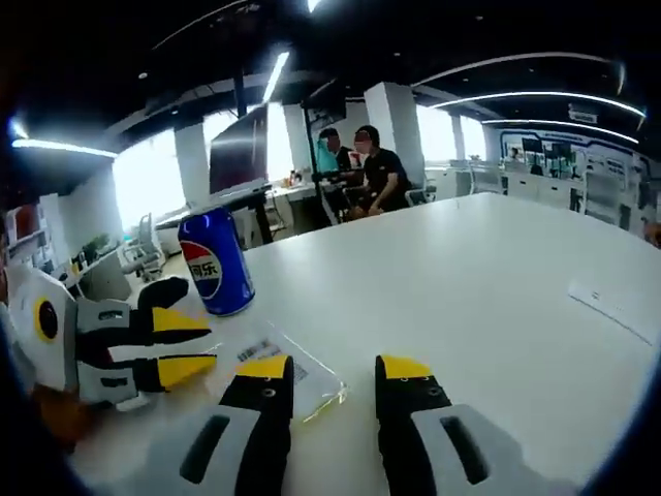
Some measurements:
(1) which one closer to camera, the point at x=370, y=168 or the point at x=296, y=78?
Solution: the point at x=370, y=168
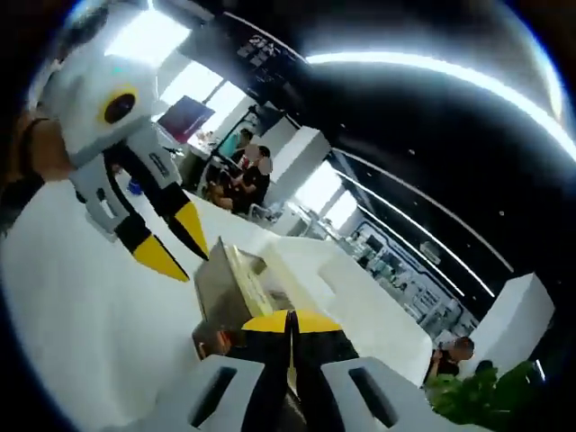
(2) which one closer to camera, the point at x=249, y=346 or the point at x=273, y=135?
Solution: the point at x=249, y=346
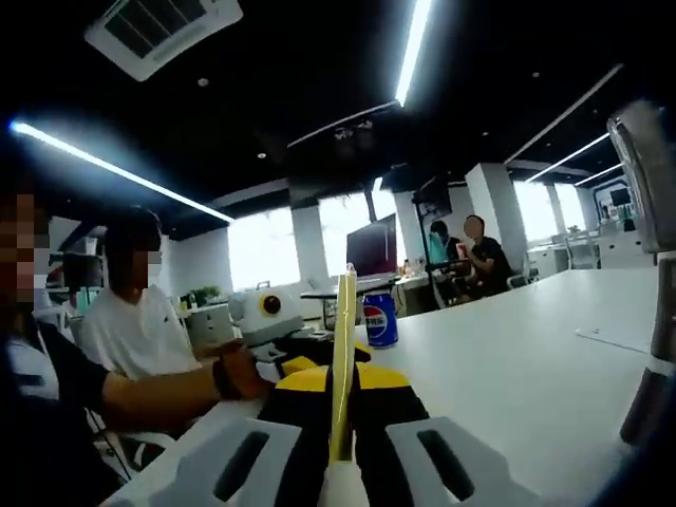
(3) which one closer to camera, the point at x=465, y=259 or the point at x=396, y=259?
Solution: the point at x=396, y=259
